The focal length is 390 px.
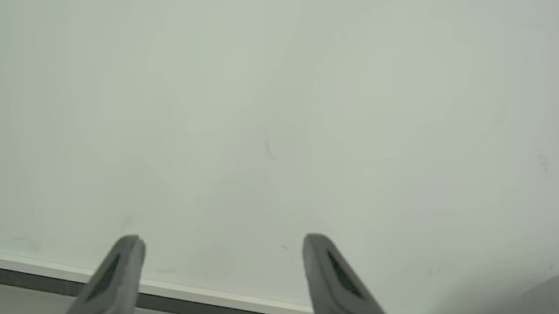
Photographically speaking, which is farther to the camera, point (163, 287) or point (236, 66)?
point (163, 287)

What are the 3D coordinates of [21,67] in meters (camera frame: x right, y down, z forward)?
(-0.372, -0.135, 0.534)

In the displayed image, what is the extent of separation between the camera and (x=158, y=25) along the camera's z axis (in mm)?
542

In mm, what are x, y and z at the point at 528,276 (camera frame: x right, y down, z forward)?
(458, 224, 774)

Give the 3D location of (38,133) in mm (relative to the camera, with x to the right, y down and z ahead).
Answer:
(-375, -41, 570)

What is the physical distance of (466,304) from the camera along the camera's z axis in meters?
0.79

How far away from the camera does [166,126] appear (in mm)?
592

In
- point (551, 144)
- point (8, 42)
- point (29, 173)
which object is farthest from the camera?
point (551, 144)

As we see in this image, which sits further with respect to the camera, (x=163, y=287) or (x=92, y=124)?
(x=163, y=287)

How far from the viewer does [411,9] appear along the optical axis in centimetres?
57.7

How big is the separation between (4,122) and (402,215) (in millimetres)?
663

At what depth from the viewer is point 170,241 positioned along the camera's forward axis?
2.193ft

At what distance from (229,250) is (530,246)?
1.744 feet

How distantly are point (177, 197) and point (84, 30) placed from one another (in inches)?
11.19

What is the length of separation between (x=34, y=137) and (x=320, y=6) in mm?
461

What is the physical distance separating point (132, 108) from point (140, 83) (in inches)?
1.56

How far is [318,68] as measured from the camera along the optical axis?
59.0cm

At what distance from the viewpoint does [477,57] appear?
610mm

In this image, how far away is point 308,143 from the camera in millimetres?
629

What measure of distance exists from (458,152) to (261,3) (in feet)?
1.23

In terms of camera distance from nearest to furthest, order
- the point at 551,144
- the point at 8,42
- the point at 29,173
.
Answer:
the point at 8,42 < the point at 29,173 < the point at 551,144

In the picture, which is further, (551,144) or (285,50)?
(551,144)

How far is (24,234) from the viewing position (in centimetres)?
62.9
